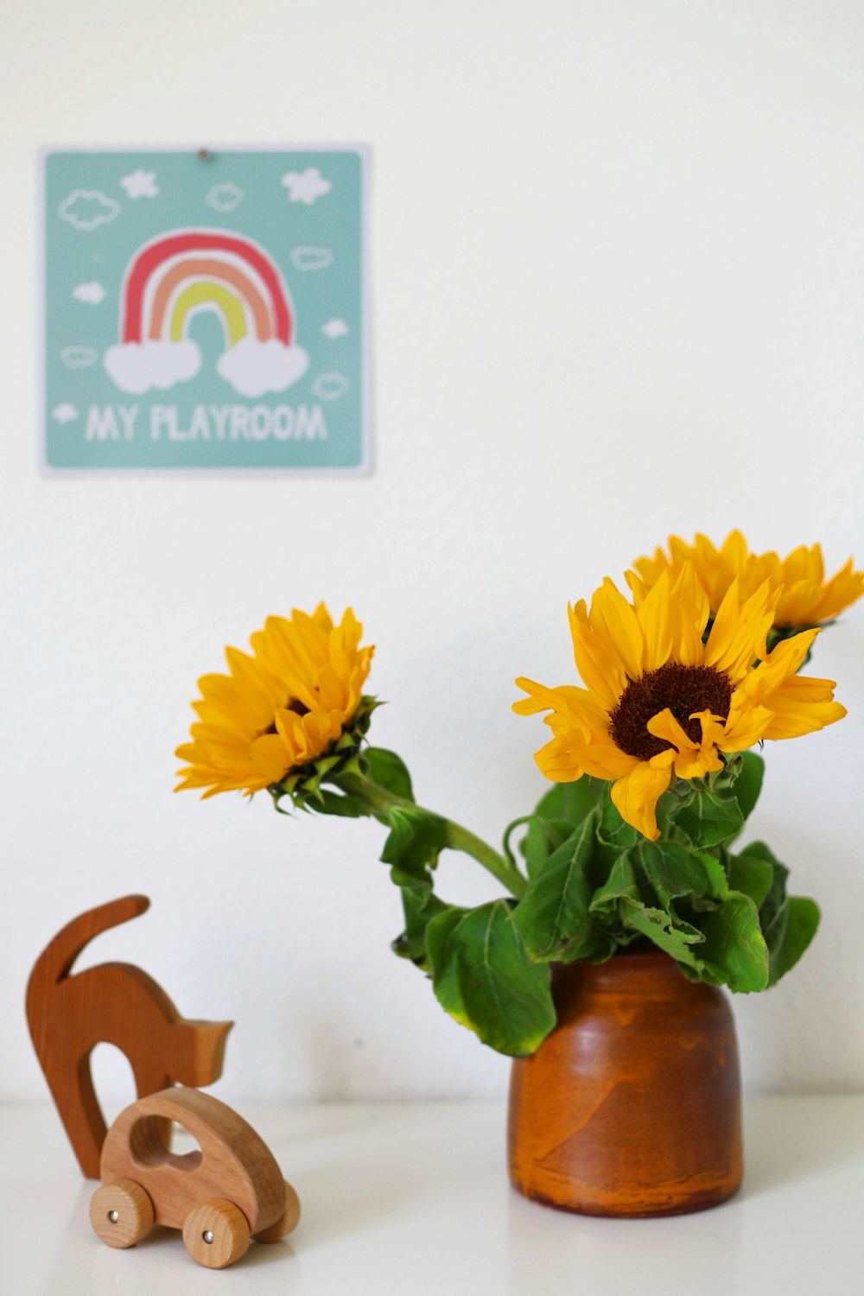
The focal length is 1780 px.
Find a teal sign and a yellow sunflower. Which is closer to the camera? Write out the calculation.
Teal sign: at (205, 308), depth: about 99.7 cm
Yellow sunflower: at (674, 691), depth: about 72.3 cm
Compare the depths: 72.3 < 99.7
Closer: yellow sunflower
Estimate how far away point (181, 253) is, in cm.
99.7
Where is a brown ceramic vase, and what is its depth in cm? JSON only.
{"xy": [628, 1094], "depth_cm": 79.8}
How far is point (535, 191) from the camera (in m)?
1.003
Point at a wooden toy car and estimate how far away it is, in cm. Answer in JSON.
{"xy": [191, 1181], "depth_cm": 78.2}
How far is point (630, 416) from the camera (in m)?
1.003
